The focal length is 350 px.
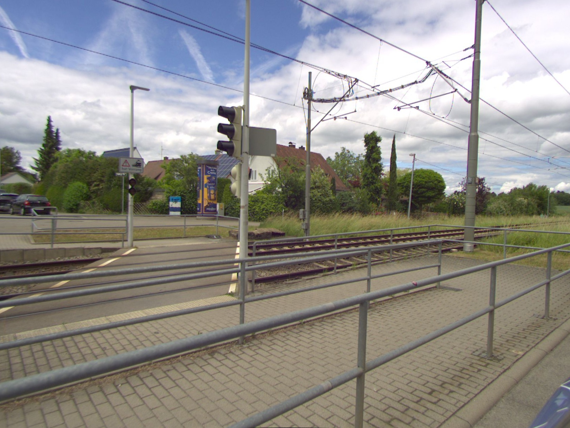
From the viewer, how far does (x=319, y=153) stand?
50.3m

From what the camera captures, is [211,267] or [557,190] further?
[557,190]

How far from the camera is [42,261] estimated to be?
370 inches

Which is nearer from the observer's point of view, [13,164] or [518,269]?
[518,269]

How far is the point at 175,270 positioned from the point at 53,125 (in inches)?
2284

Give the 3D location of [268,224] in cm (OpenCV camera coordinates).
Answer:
(-90, 54, 1986)

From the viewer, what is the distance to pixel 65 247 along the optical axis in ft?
34.8

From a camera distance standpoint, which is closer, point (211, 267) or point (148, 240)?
point (211, 267)

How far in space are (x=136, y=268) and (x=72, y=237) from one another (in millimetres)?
6311

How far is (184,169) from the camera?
1084 inches

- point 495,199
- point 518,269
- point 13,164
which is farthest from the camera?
point 495,199

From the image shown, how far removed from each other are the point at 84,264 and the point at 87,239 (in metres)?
3.77

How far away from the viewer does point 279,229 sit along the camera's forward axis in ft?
57.2

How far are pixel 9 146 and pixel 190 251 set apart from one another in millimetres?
60828

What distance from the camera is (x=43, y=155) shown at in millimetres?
52706

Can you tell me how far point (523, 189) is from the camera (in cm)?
6893

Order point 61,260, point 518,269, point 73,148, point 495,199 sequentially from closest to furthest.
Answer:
point 518,269, point 61,260, point 73,148, point 495,199

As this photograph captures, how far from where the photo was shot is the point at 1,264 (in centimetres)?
951

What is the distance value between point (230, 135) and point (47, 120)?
198 feet

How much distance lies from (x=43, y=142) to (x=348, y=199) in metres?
48.0

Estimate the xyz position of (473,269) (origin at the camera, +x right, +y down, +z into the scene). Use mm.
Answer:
(4529, 1270, 8469)

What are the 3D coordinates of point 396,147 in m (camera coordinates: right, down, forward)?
(12.04, -6.91, 38.02)

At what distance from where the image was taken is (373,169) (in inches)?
1405
